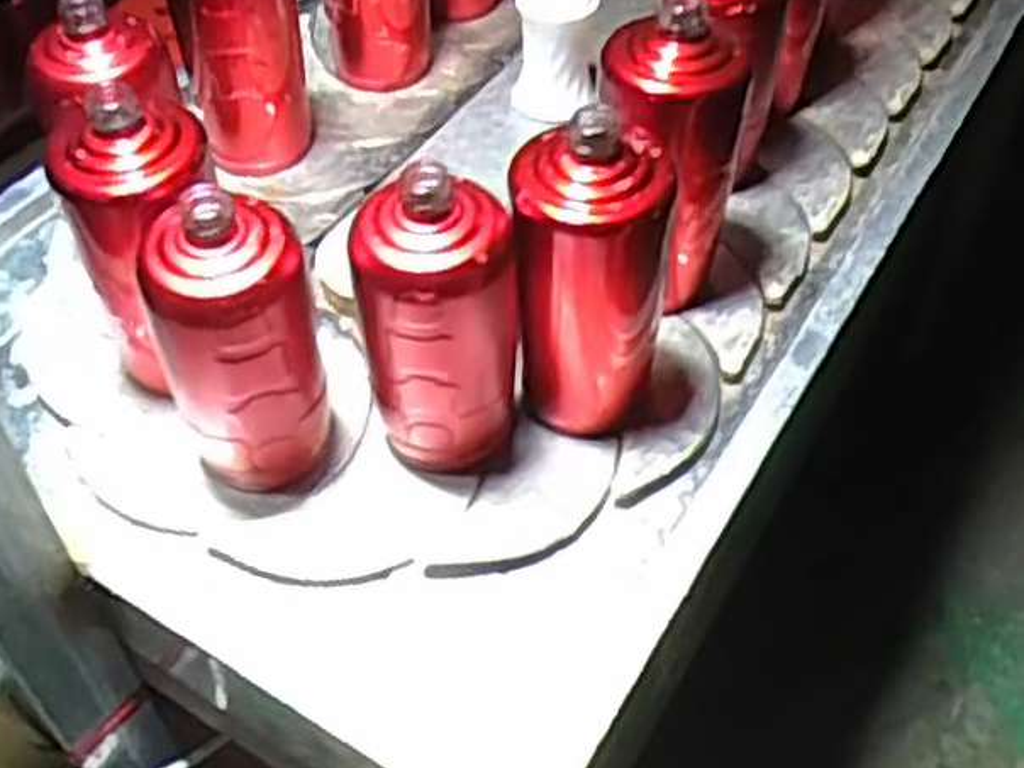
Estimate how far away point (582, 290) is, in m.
0.609
